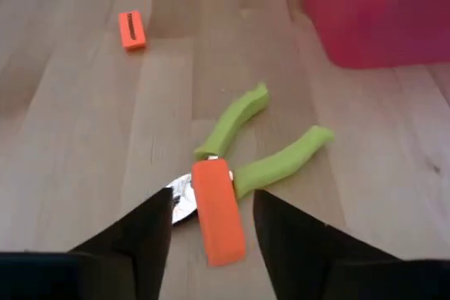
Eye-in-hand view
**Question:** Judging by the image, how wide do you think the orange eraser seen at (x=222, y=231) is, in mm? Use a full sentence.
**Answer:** Edge to edge, the orange eraser seen at (x=222, y=231) spans 22 millimetres.

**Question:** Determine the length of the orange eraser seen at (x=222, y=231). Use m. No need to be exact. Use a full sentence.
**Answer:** The longest side of the orange eraser seen at (x=222, y=231) is approximately 0.06 metres.

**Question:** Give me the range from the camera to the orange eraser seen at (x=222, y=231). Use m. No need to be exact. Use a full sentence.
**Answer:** The orange eraser seen at (x=222, y=231) lies at roughly 0.15 metres from the camera.

